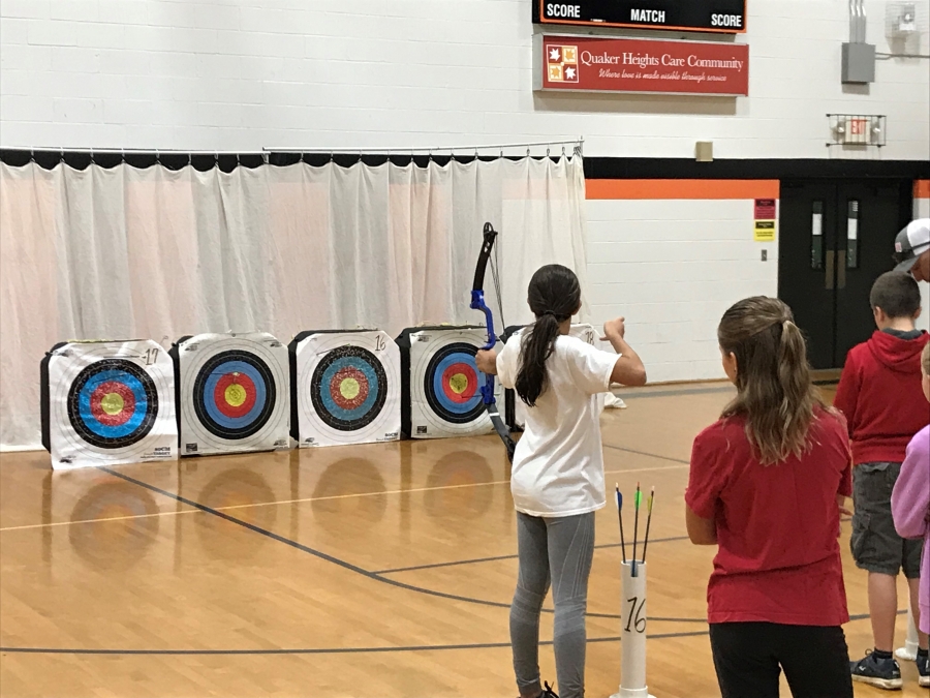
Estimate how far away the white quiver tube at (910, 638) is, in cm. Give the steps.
Edge pixels: (910, 609), (896, 656)
Actual size ~ 15.6 cm
Apparent size = sqrt((910 - 896)**2 + (656 - 609)**2) = 49 px
Focal length ~ 1210 px
Depth = focal length * actual size / apparent size = 1210 * 15.6 / 49 = 385.2 cm
